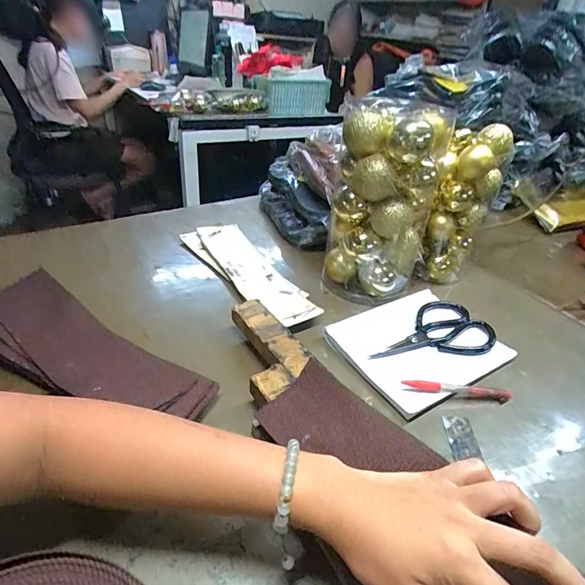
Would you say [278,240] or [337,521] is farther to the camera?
[278,240]

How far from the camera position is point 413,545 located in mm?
229

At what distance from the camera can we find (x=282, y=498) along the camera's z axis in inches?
9.79

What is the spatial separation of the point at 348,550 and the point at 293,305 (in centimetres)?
34.3

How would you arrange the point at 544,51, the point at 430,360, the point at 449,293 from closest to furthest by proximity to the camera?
1. the point at 430,360
2. the point at 449,293
3. the point at 544,51

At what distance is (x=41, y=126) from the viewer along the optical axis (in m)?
2.19

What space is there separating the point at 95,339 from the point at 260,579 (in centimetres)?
29.7

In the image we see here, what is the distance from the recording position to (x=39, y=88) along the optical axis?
2057mm

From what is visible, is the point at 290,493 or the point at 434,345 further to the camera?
the point at 434,345

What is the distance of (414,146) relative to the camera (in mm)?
466

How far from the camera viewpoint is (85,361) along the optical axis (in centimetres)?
43.1

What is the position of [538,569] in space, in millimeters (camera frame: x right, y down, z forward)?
(131, 148, 213)

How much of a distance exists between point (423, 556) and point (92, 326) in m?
0.40

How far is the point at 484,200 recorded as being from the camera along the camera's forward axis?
58.5cm

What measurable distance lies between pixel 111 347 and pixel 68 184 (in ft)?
7.97

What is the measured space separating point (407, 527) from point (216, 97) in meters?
1.54

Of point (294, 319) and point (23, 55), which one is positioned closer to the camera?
point (294, 319)

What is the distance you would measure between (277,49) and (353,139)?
123.5cm

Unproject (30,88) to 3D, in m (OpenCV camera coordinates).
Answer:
(-1.385, -1.075, 2.106)

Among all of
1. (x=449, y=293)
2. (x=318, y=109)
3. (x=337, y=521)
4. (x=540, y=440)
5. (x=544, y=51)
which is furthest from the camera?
(x=318, y=109)

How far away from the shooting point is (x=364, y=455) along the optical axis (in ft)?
1.04

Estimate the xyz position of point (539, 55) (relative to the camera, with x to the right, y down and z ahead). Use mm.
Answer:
(508, -488, 821)

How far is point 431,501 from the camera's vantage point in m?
0.25
